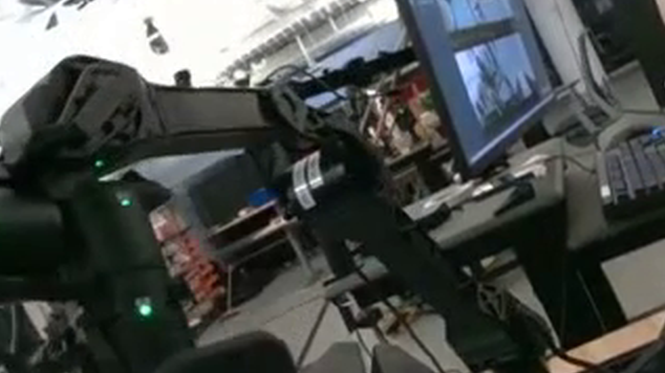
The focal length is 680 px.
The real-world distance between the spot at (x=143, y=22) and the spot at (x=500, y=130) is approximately 157.1 inches.
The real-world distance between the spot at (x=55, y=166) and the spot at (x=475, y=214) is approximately 36.2 inches.
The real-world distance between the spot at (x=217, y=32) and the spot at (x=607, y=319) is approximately 163.8 inches.
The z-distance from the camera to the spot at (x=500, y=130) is 46.3 inches.
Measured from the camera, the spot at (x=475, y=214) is 46.3 inches away.
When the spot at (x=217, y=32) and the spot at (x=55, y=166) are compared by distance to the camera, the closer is the spot at (x=55, y=166).
